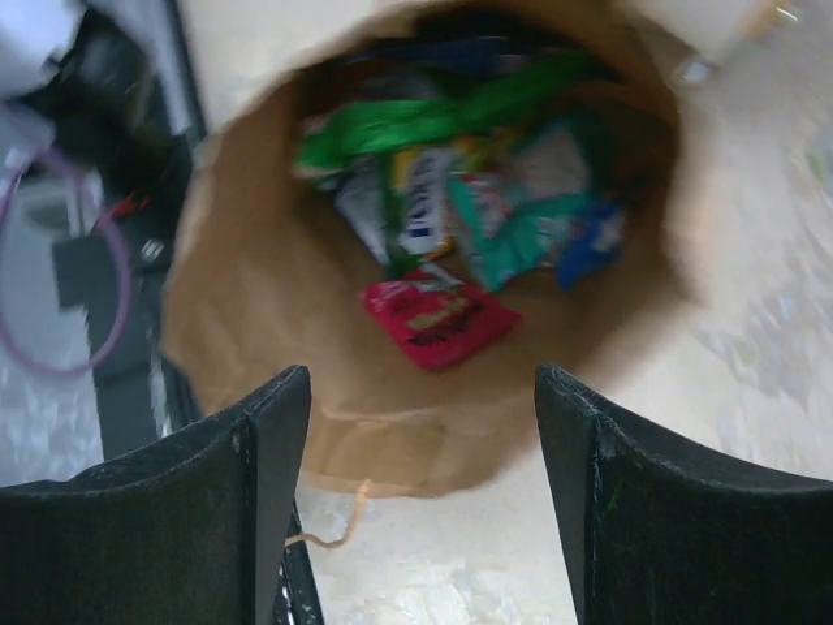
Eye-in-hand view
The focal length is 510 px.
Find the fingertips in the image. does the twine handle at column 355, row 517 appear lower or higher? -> The twine handle at column 355, row 517 is lower in the image.
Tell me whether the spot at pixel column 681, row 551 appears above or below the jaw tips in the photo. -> In the photo, the spot at pixel column 681, row 551 is below the jaw tips.
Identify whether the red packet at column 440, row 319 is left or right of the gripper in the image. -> From what I can see, right.
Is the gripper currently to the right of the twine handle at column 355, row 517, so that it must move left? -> yep
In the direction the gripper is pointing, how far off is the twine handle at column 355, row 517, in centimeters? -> I'd say 4.6 cm.
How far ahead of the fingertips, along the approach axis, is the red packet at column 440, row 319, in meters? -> About 0.158 m.
